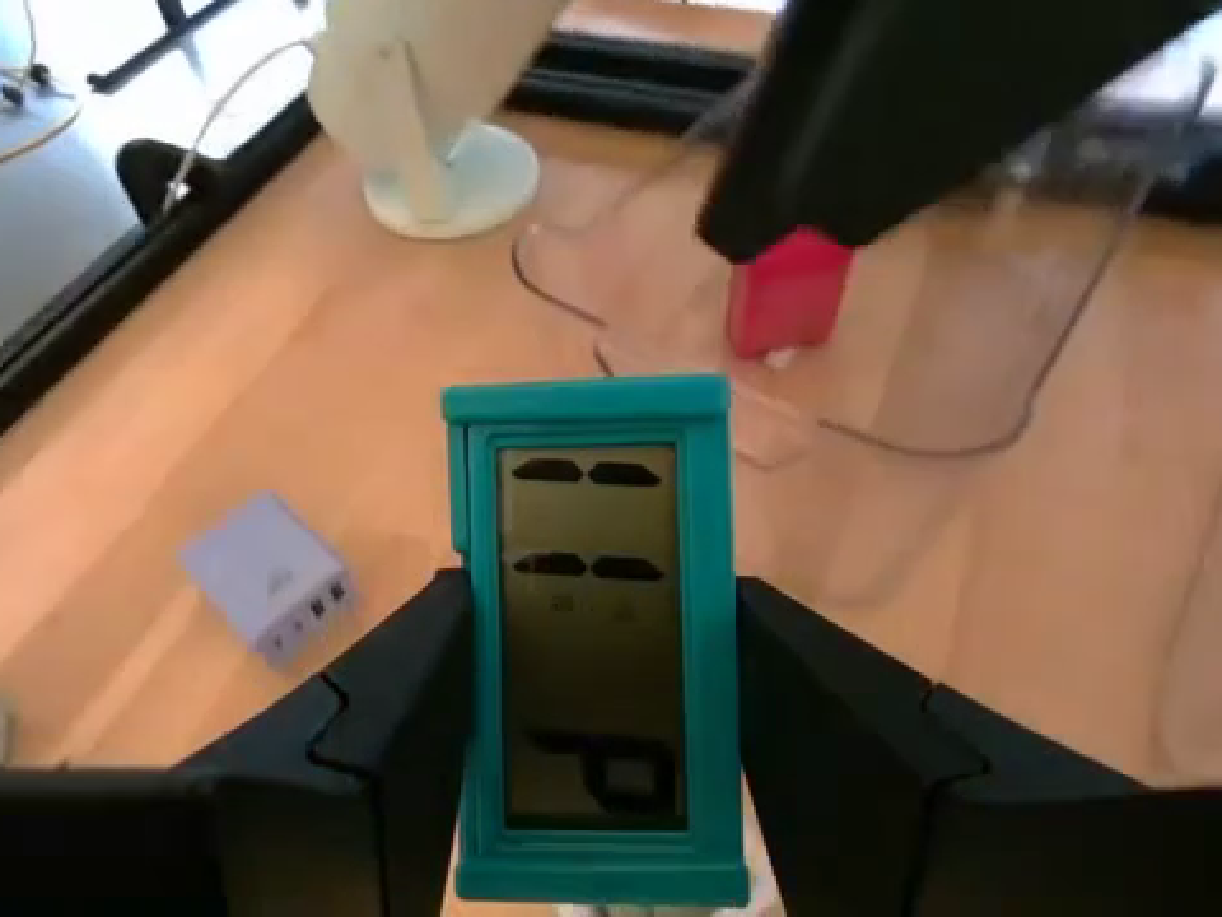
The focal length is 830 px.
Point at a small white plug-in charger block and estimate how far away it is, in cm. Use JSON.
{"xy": [266, 569], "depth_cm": 30.9}
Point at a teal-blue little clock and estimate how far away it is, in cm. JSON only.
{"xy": [589, 459], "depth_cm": 10.1}
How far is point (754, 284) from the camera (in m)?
0.354
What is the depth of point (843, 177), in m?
0.093
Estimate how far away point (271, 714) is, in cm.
6.7
